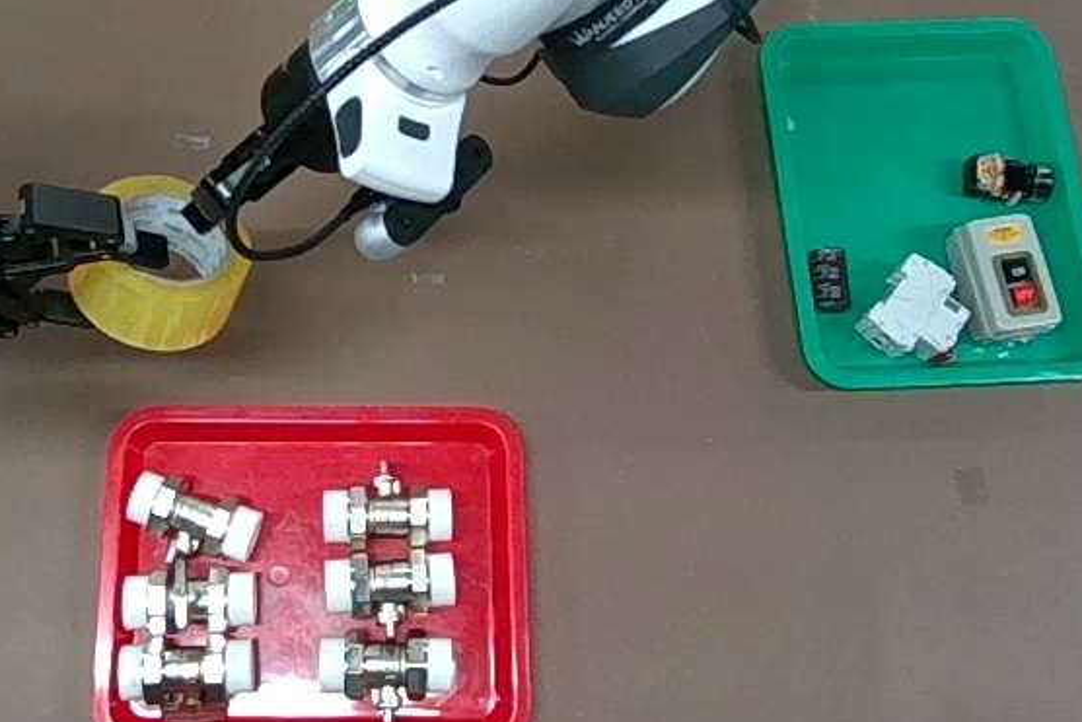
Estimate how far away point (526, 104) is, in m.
1.162
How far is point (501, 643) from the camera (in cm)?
99.6
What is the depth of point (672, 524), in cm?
103.7
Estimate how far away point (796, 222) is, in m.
1.102
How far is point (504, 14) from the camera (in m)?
0.629
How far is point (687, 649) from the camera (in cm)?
100.7
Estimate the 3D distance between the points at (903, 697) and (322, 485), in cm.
48.4
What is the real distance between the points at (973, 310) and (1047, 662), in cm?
28.2
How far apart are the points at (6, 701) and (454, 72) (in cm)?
64.2
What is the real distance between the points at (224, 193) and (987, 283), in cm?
67.6
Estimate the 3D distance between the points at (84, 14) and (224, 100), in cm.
16.1
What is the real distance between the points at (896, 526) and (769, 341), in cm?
17.7
